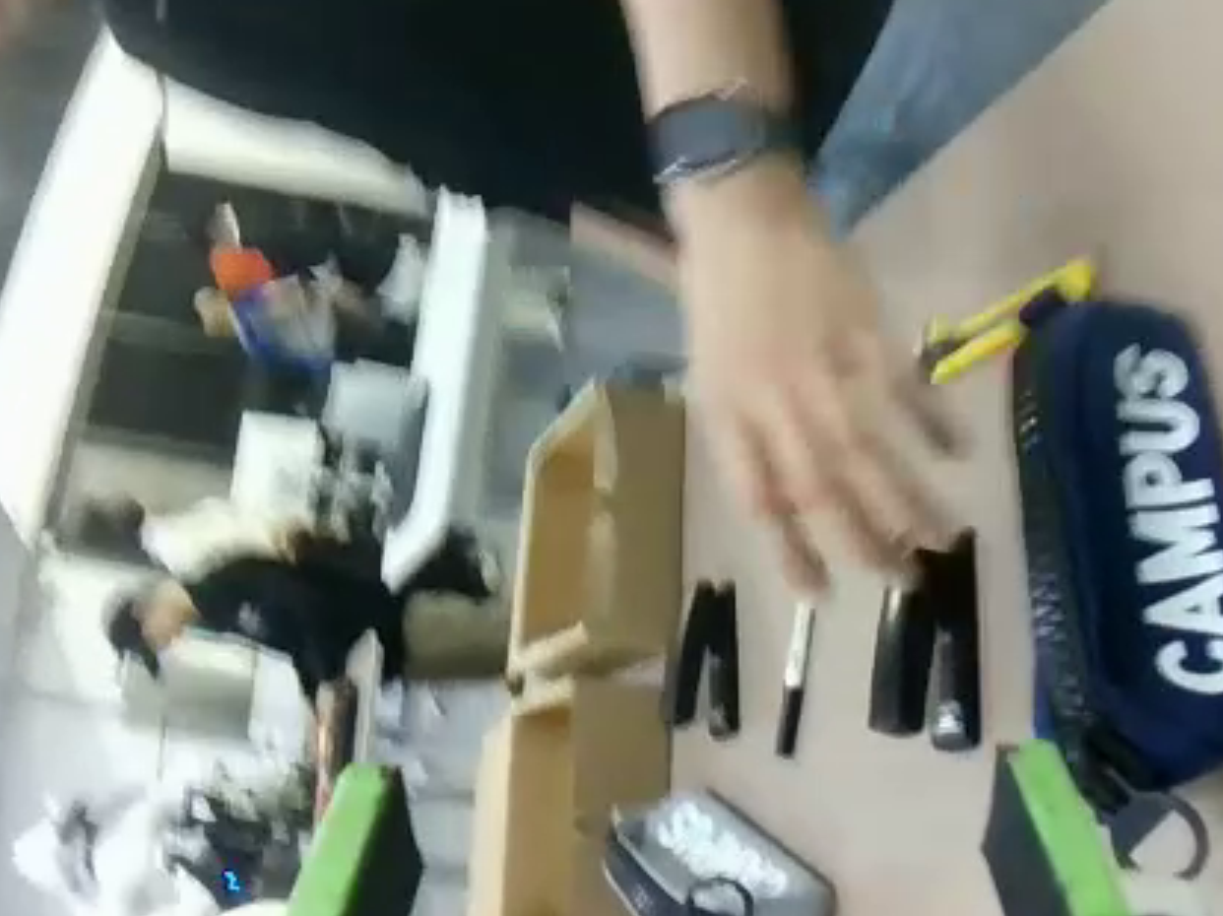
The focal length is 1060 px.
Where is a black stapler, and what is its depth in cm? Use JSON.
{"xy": [926, 663], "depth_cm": 53.0}
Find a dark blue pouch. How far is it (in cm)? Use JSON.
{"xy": [1156, 687], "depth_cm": 35.9}
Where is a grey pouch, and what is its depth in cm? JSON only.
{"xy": [731, 905], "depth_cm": 58.8}
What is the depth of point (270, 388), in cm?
509.9
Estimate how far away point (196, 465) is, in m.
5.084
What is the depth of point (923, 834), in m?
0.551
